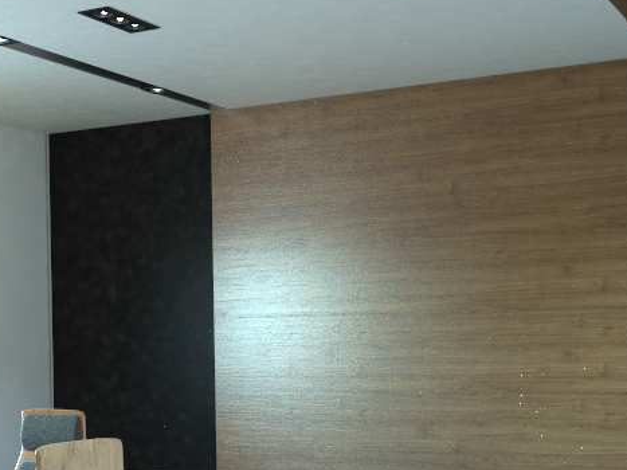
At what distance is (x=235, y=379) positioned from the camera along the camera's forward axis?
11545 millimetres

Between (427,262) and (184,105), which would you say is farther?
(184,105)

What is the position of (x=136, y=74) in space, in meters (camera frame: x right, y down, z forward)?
(-1.50, -1.35, 10.18)

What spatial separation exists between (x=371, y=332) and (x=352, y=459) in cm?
120

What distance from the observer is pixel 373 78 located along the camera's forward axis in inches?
418

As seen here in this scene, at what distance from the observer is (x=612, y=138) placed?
33.3 ft

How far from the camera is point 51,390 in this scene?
12604 mm

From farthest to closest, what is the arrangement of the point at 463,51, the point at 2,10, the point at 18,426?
1. the point at 18,426
2. the point at 463,51
3. the point at 2,10

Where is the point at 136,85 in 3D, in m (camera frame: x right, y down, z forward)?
(-1.57, -1.32, 10.62)

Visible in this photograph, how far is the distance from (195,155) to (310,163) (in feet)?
4.44

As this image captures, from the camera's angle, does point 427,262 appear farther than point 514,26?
Yes

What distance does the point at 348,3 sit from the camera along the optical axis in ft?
27.1

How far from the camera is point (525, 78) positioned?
1051 centimetres

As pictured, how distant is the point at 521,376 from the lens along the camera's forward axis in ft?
33.9

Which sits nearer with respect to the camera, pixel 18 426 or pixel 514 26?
pixel 514 26

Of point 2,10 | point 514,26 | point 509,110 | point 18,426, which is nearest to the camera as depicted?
point 2,10

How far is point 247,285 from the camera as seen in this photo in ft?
37.9

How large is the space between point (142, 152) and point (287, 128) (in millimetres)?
1731

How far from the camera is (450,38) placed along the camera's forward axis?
9304 mm

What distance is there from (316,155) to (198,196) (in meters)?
1.40

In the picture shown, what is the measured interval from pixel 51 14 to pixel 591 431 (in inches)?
216

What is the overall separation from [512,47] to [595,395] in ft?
9.65

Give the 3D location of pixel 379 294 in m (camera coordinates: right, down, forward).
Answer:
(0.60, 0.55, 10.95)
